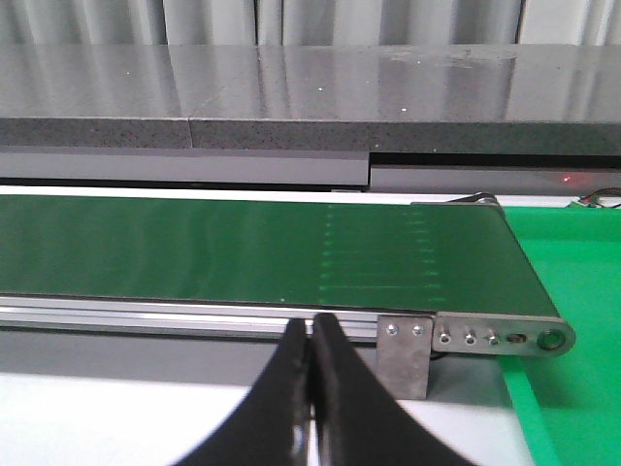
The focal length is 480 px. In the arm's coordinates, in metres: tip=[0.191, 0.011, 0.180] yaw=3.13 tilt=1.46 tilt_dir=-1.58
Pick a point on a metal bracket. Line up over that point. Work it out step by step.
Metal bracket: at (407, 354)
Where the gripper would land: below the picture
Offset right in the picture ≈ 0.058 m
Offset up in the picture ≈ 0.145 m
Picture right, in the arm's axes = (cos(yaw), sin(yaw)) = (cos(3.13), sin(3.13)) = (-1.000, 0.012)
Picture up, in the arm's axes = (-sin(yaw), cos(yaw)) = (-0.012, -1.000)
Move = offset right × picture right + offset up × picture up = 0.058 × (-1.000, 0.012) + 0.145 × (-0.012, -1.000) = (-0.060, -0.144) m
Goal = tip + move = (0.191, 0.011) + (-0.060, -0.144) = (0.131, -0.133) m
Distance to move = √((-0.060)² + (-0.144)²) = 0.156 m
Lined up before moving (within 0.02 m)? 0.156 ≥ 0.02, so no
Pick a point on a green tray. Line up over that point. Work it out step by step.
Green tray: at (572, 292)
Where the gripper would land: below the picture
Offset right in the picture ≈ 0.222 m
Offset up in the picture ≈ 0.255 m
Picture right, in the arm's axes = (cos(yaw), sin(yaw)) = (cos(3.13), sin(3.13)) = (-1.000, 0.012)
Picture up, in the arm's axes = (-sin(yaw), cos(yaw)) = (-0.012, -1.000)
Move = offset right × picture right + offset up × picture up = 0.222 × (-1.000, 0.012) + 0.255 × (-0.012, -1.000) = (-0.225, -0.252) m
Goal = tip + move = (0.191, 0.011) + (-0.225, -0.252) = (-0.034, -0.241) m
Distance to move = √((-0.225)² + (-0.252)²) = 0.338 m
Lined up before moving (within 0.02 m)? 0.338 ≥ 0.02, so no
